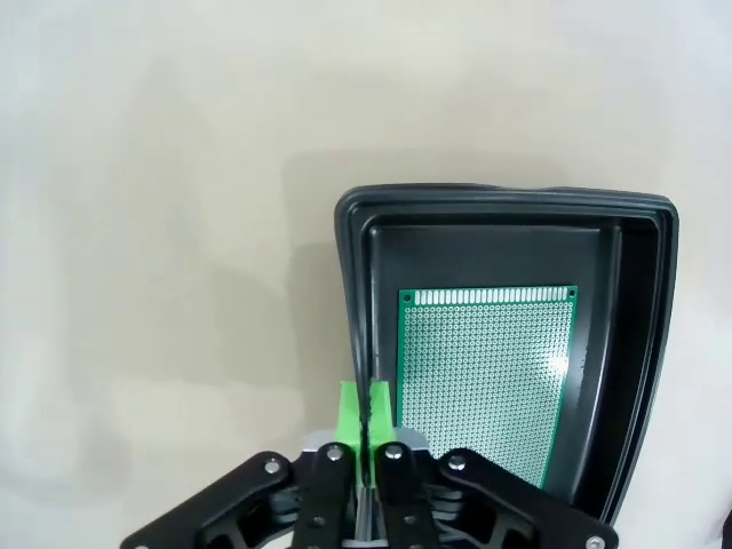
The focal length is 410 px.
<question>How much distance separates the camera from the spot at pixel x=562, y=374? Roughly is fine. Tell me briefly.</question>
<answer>The spot at pixel x=562, y=374 sits 17 centimetres from the camera.</answer>
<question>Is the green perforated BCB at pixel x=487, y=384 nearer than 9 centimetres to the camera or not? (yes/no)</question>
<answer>no</answer>
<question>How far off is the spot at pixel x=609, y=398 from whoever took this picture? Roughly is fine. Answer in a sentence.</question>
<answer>The spot at pixel x=609, y=398 is at a depth of 17 centimetres.</answer>
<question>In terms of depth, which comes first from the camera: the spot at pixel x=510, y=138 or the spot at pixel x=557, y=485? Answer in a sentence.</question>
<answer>Between the spot at pixel x=510, y=138 and the spot at pixel x=557, y=485, the lens is nearest to the spot at pixel x=510, y=138.</answer>
